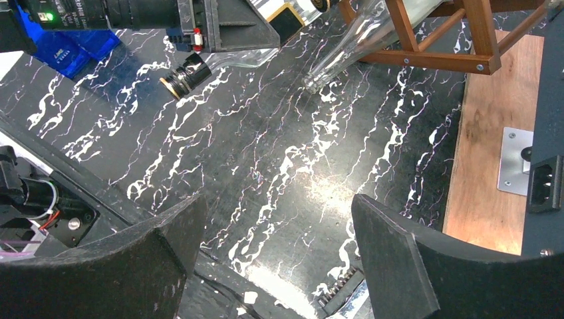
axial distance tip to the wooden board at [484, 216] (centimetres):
12.0
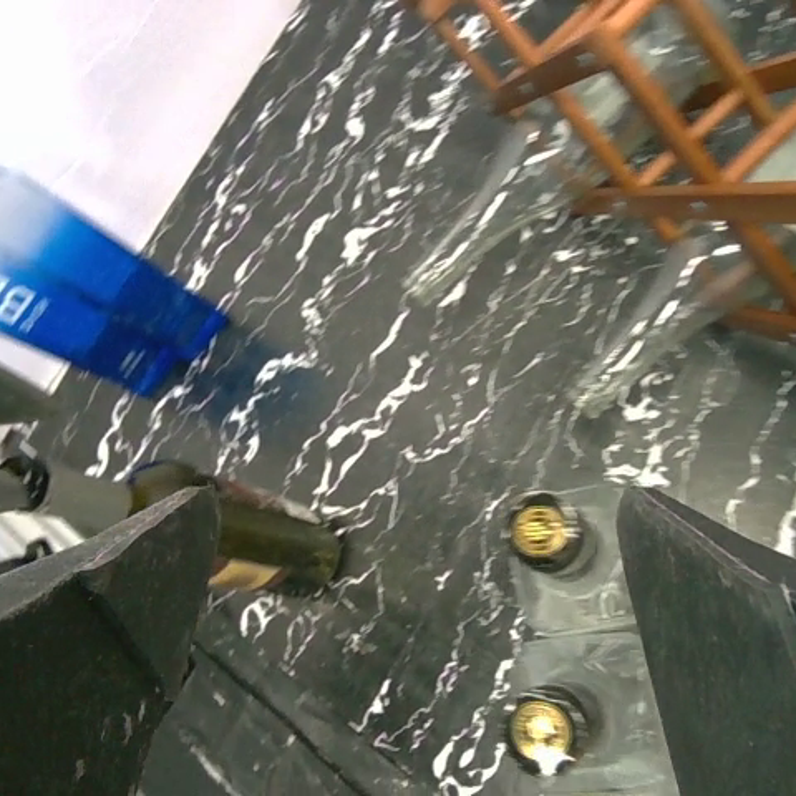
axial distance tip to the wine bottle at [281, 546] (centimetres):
17.4
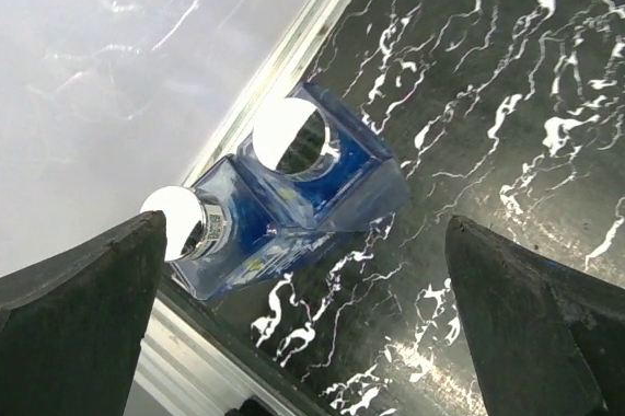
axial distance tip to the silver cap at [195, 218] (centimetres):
3.4
